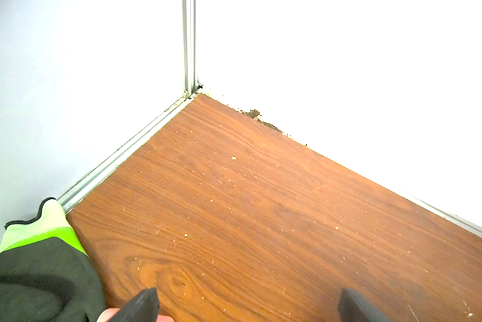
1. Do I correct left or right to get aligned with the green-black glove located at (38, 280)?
left
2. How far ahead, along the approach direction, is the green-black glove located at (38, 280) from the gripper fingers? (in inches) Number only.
3.5
